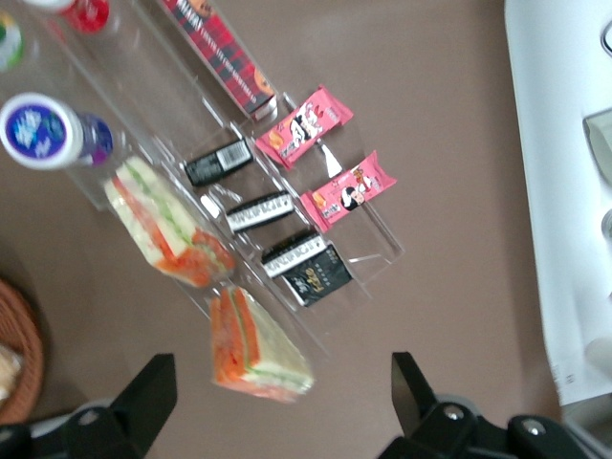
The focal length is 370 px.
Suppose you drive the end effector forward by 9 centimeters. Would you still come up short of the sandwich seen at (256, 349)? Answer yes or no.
Yes
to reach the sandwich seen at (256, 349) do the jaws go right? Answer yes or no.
No
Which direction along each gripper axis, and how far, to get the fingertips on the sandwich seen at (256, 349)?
Left 3.6 centimeters / down 6.8 centimeters / forward 14.9 centimeters
